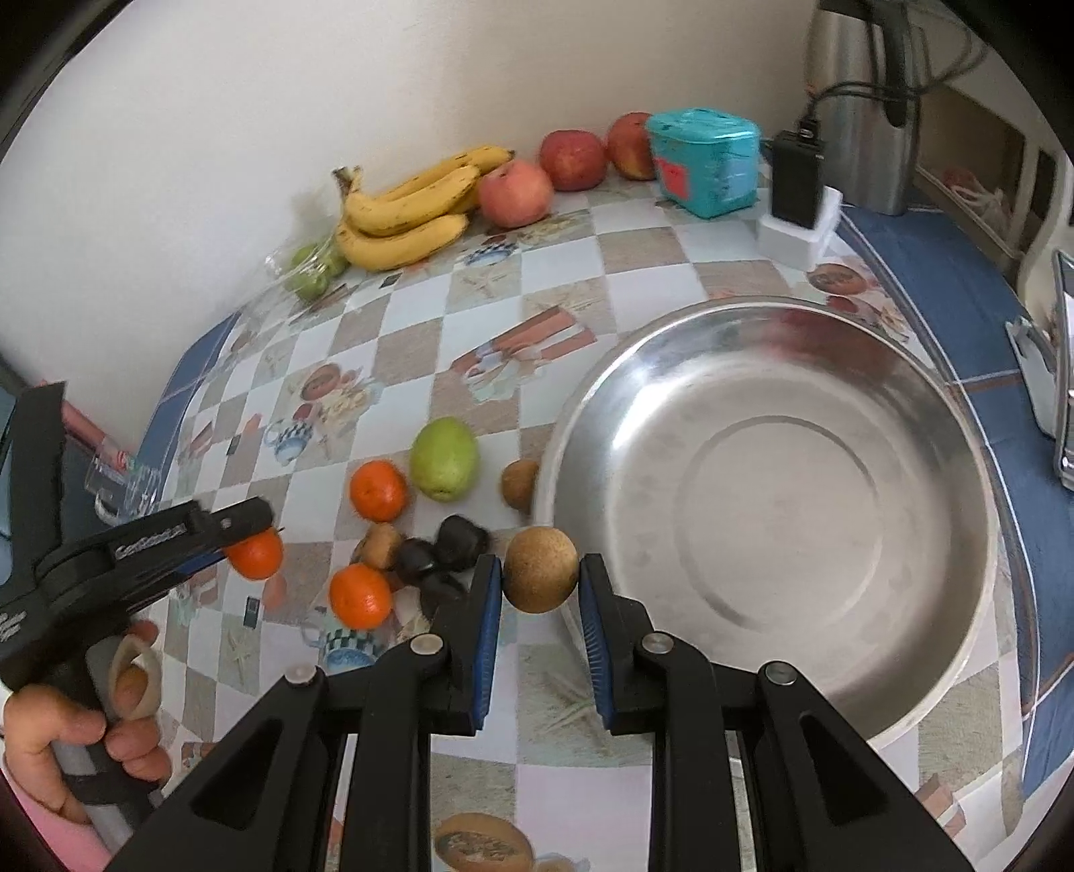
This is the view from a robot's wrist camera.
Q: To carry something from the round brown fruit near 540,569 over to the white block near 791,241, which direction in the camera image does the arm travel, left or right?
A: right
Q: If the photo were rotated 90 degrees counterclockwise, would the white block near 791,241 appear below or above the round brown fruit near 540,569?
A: above
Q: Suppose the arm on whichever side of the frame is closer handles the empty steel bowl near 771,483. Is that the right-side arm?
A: yes
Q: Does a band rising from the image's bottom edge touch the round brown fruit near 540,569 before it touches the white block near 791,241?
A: yes
